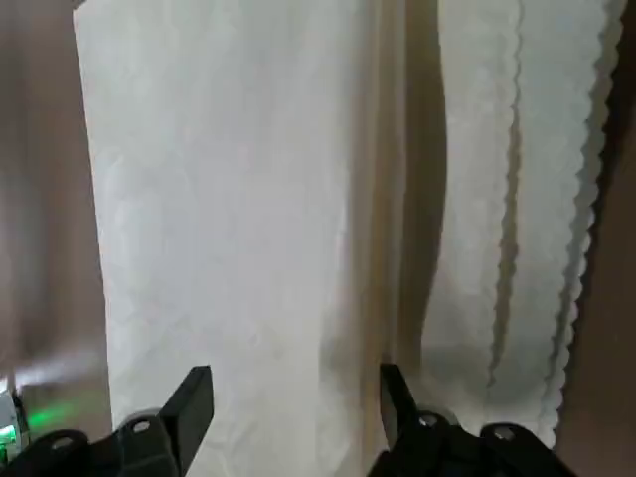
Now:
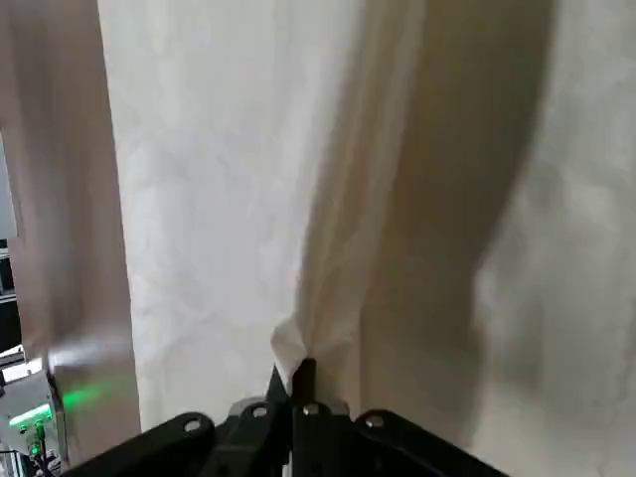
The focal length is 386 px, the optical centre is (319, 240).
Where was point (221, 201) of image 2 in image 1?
[190, 213]
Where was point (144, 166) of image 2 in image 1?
[118, 181]
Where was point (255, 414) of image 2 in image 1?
on the gripper
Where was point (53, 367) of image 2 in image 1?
[19, 387]
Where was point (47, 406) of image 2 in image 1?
[11, 428]
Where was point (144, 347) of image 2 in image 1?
[115, 359]
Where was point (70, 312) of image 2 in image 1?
[39, 330]
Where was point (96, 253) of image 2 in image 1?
[69, 268]
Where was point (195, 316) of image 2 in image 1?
[165, 325]
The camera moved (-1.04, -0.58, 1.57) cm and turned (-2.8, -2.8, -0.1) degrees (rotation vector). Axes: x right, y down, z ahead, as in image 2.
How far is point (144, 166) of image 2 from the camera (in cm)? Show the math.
In image 1: (118, 181)
Lens distortion: small
Without the rotation = (118, 181) rotated by (2.8, 2.8, 0.1) degrees = (140, 163)
Disparity in x = 140 - 144 = -4 px, too small to triangulate
Estimated depth ~ 30.3 cm
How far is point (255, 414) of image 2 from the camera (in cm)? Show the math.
In image 1: it moves with the camera, so can't triangulate
Estimated depth ~ 10.6 cm
